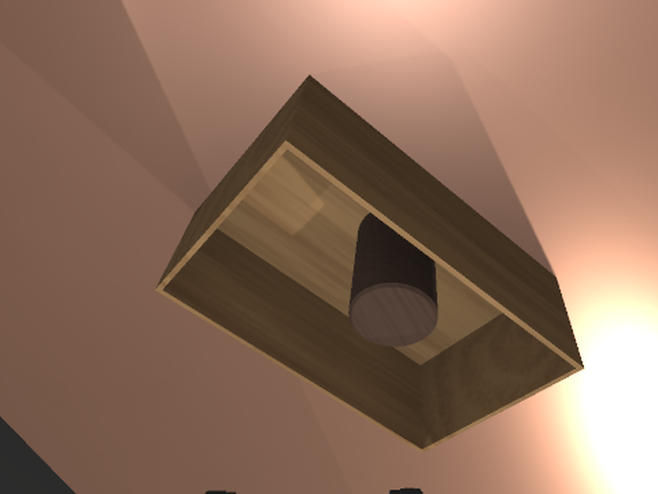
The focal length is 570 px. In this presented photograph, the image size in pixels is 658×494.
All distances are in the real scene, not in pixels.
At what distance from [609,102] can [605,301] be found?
0.09 m

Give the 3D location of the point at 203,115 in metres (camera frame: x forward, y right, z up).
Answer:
(0.220, -0.048, 0.050)

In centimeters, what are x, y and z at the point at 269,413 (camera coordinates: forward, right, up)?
(33.3, -3.5, -9.7)

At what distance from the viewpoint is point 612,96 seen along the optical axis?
0.20 m

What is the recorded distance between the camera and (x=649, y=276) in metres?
0.24

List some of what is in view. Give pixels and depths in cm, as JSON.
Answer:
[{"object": "bin", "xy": [306, 271], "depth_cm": 25.8}, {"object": "cylinder", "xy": [391, 287], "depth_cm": 19.3}]

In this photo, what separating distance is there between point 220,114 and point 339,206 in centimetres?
5.9

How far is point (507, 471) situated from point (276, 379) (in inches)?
5.89

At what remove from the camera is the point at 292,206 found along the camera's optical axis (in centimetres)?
23.7

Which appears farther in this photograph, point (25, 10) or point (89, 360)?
point (89, 360)

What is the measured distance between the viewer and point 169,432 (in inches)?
14.05

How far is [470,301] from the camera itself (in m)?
0.26

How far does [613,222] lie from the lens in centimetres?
22.9

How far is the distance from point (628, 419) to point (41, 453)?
368mm

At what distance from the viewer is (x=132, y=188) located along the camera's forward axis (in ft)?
0.80

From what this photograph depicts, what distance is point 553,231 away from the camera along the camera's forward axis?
0.23m
